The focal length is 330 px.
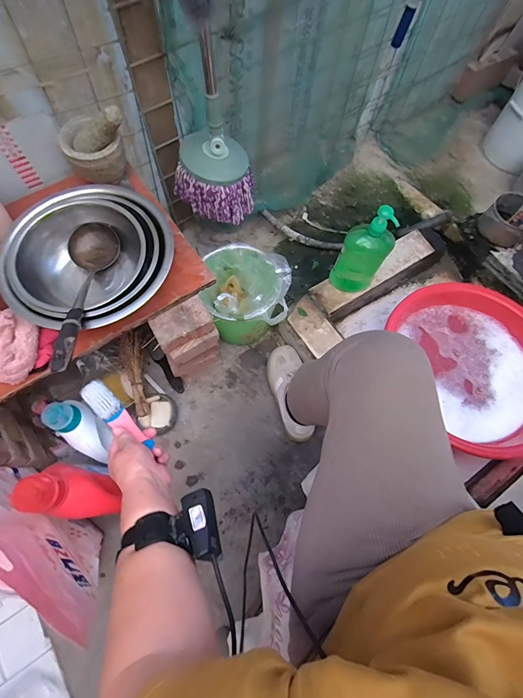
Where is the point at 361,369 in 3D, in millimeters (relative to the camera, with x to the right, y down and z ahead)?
(135, 27, 448)

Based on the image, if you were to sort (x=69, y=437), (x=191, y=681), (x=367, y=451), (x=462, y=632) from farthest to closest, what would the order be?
(x=69, y=437) > (x=367, y=451) > (x=191, y=681) > (x=462, y=632)

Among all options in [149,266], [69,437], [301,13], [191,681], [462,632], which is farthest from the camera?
[301,13]

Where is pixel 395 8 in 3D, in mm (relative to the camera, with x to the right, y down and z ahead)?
(329, -839, 821)

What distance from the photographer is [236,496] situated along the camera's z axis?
0.794 metres

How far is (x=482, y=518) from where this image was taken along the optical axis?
0.360 metres

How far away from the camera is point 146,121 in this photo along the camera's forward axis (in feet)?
2.365

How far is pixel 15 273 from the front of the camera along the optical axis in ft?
1.827

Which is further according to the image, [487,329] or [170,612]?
[487,329]

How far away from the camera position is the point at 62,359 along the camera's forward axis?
1.526 feet

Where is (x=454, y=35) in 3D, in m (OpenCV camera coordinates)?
(0.607, -0.983, 1.047)

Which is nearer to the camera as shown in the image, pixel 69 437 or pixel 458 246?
pixel 69 437

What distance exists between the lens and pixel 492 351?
90.0 cm

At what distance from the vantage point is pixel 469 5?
970 millimetres

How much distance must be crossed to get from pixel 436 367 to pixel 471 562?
74.2cm

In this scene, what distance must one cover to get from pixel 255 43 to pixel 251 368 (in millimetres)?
740

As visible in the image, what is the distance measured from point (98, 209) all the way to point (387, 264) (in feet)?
2.534

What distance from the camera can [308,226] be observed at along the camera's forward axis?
45.50 inches

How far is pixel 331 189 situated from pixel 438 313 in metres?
0.609

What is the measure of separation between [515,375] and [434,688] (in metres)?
0.951

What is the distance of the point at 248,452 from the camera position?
841 mm

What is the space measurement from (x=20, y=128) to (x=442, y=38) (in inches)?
47.85
